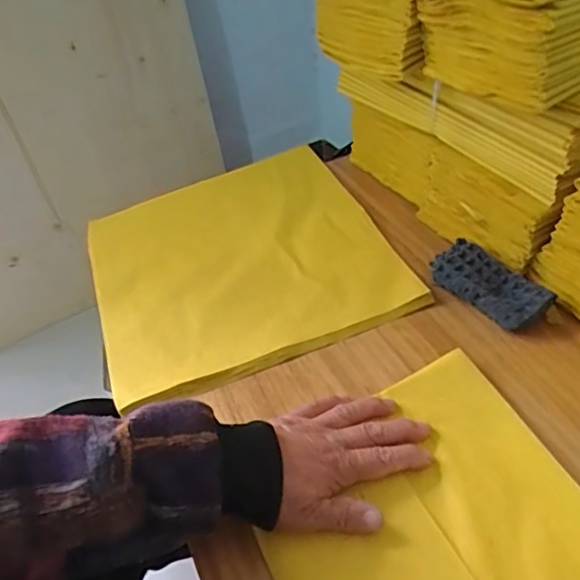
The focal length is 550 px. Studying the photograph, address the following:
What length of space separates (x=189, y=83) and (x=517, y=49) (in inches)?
33.28

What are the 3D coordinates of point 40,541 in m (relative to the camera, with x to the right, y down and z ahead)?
(-0.131, 0.132, 0.292)

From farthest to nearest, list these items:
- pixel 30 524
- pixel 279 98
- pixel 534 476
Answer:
pixel 279 98 > pixel 534 476 > pixel 30 524

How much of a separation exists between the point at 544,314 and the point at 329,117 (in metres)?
1.045

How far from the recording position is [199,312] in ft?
1.792

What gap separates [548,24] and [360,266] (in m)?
0.263

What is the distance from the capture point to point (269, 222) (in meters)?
0.626

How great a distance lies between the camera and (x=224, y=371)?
1.580ft

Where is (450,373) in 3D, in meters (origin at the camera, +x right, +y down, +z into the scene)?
(0.131, 0.068, 0.446)

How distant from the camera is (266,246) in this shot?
1.977 feet

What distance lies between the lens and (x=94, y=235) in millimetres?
639

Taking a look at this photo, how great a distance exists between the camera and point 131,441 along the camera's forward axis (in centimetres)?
31.9

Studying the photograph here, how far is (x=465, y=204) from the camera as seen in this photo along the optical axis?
1.818 ft

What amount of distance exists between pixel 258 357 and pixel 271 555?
0.175 meters

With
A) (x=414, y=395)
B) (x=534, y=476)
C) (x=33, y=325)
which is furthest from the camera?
(x=33, y=325)

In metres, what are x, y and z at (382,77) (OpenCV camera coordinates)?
(0.089, -0.204, 0.532)

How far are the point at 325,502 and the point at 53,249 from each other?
903 mm

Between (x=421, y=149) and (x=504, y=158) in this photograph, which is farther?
(x=421, y=149)

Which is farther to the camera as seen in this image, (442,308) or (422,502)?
(442,308)

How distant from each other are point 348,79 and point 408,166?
124 millimetres

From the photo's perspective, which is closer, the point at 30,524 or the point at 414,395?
the point at 30,524

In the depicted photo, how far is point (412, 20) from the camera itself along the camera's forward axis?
0.493 meters

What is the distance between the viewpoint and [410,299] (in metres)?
0.522
